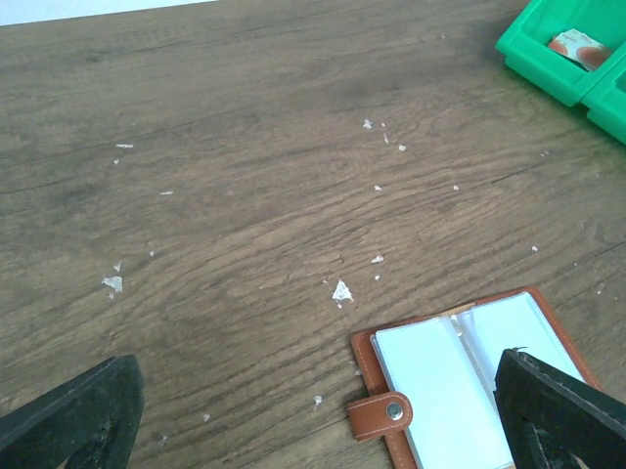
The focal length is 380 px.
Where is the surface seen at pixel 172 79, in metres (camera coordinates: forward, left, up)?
(0.403, 0.153, 0.168)

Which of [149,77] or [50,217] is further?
[149,77]

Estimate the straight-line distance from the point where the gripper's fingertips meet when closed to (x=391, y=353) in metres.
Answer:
0.17

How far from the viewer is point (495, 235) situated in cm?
33.0

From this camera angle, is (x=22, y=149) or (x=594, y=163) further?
(x=594, y=163)

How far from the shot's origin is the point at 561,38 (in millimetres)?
508

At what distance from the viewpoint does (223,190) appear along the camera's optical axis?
32.7 centimetres

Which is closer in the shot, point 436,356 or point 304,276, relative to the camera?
point 436,356

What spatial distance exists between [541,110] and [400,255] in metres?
0.28

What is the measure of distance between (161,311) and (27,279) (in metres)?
0.10

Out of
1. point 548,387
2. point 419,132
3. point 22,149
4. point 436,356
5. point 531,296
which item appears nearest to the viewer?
point 548,387

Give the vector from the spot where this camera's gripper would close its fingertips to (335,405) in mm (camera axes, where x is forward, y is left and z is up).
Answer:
(146, -11, -71)

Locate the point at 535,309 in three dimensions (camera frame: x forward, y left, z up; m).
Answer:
(0.280, -0.161, -0.053)

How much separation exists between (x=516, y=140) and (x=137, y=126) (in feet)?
1.27

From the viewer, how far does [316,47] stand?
466 millimetres

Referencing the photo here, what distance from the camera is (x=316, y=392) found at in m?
0.24

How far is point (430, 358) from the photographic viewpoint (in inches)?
9.89

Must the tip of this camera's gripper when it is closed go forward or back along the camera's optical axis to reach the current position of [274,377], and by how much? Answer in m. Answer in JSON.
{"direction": "forward", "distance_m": 0.151}

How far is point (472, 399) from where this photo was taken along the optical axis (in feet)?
0.79

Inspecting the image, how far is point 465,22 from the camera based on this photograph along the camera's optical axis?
0.54 meters

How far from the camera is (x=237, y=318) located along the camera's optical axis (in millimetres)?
266

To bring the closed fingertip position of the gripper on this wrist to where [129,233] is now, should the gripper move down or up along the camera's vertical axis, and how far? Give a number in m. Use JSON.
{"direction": "up", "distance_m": 0.038}

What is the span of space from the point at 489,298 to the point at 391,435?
12.7 centimetres

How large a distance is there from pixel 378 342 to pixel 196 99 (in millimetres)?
300

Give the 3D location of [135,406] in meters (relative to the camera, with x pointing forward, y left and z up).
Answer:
(0.092, 0.044, -0.041)

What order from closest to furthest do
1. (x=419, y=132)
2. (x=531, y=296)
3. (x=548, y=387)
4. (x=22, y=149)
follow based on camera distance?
(x=548, y=387) → (x=531, y=296) → (x=22, y=149) → (x=419, y=132)

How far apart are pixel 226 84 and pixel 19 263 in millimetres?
256
